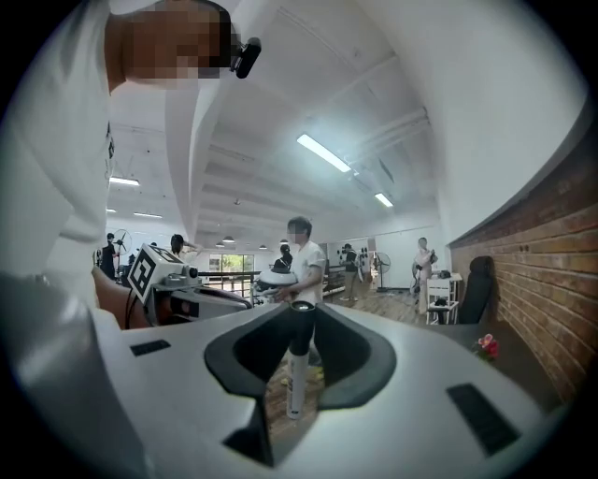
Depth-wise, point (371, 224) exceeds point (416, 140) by 3.6 m.
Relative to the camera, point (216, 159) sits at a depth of 2.8 m.
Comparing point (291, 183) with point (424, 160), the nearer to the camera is point (424, 160).
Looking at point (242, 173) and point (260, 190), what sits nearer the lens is point (242, 173).
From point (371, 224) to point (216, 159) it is 5.7 m.
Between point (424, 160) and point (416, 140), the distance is 0.7 m.
